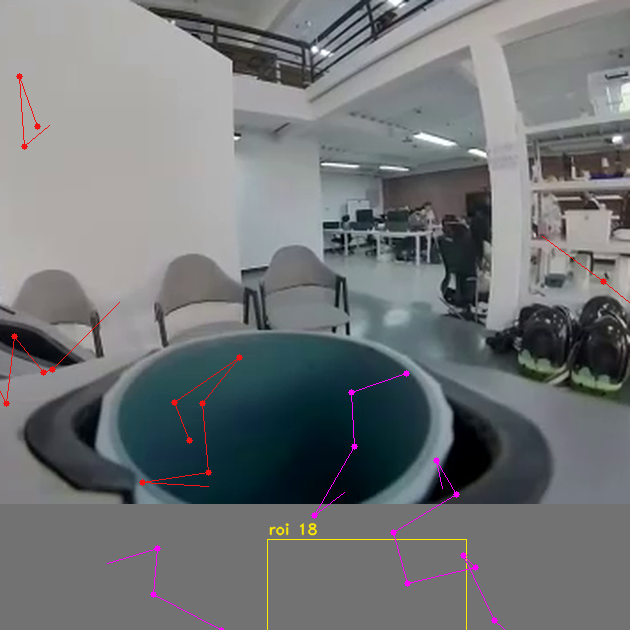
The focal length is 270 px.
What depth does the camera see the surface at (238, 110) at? 9.8ft
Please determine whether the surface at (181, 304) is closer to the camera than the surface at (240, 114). Yes
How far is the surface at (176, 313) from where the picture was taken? 4.4ft
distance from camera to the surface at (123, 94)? 3.4ft
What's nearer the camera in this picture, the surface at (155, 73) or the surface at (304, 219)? The surface at (155, 73)
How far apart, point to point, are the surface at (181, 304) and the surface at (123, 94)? 3.9ft
